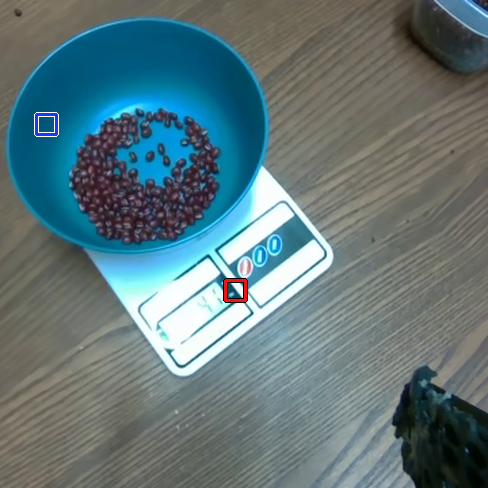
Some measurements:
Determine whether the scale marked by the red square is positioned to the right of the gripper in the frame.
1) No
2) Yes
2
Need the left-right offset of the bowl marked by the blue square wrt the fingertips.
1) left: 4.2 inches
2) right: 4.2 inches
1
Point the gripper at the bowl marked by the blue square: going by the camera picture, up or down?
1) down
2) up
2
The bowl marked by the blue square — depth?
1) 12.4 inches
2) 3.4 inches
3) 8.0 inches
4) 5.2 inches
1
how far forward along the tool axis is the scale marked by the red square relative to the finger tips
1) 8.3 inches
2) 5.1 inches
1
